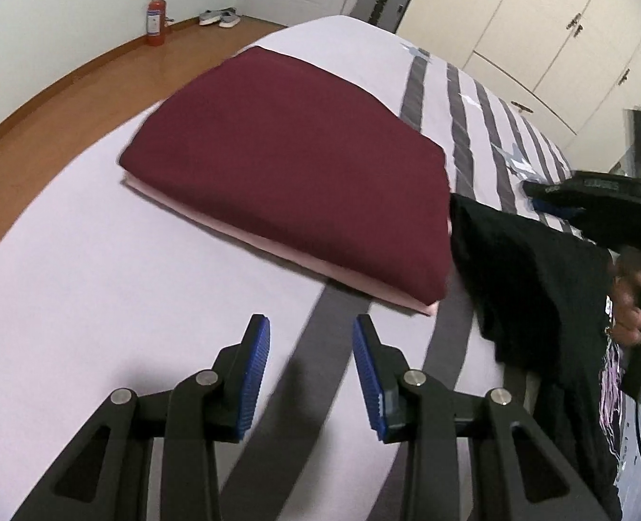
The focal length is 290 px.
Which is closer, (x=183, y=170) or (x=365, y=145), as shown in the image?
(x=183, y=170)

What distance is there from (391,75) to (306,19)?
1.758 metres

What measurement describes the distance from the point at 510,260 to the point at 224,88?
11.89 inches

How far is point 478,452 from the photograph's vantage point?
0.194ft

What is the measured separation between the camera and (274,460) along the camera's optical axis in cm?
14.1

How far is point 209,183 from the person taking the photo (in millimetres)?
174

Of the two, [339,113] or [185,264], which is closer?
[185,264]

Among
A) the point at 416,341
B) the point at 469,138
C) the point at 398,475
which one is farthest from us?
the point at 469,138

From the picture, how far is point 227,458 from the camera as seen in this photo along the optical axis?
135 millimetres

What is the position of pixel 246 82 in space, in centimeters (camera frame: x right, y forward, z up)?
(-6.5, 22.0, 15.7)

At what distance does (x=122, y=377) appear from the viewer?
0.445 ft

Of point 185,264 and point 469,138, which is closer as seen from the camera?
point 185,264

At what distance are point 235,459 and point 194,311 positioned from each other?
0.313ft

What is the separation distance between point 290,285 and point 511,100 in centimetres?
160.0

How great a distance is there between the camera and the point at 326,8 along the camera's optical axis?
4.740 feet

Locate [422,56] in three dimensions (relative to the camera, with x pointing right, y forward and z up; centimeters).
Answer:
(27.9, 61.5, 54.2)

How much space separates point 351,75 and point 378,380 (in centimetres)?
46.0

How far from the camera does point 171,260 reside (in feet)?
0.596

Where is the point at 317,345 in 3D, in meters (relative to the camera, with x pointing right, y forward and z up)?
(-0.002, 0.185, -0.055)

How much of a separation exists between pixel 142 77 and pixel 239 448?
1470 millimetres

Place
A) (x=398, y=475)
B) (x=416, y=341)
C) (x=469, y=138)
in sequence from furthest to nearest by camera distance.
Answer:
(x=469, y=138) > (x=416, y=341) > (x=398, y=475)

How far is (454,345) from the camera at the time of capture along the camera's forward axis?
213mm

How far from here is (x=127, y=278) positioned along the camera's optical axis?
16.5cm
